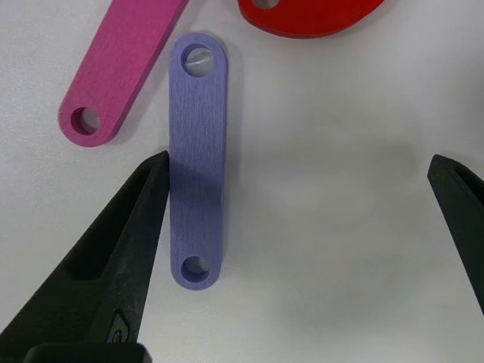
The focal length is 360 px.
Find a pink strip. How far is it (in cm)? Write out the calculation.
Position in the image: (142, 15)
Endpoints: (92, 41), (148, 72)
Size in the image = √((148 - 92)² + (72 - 41)²) = 64 px
Physical size ≈ 1.9 cm
Distance from the camera = focal length × physical size / size in the image = 360 × 1.9 / 64 = 10.7 cm
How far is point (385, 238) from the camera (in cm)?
13.0
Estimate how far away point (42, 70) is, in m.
0.112
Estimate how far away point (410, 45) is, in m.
0.116
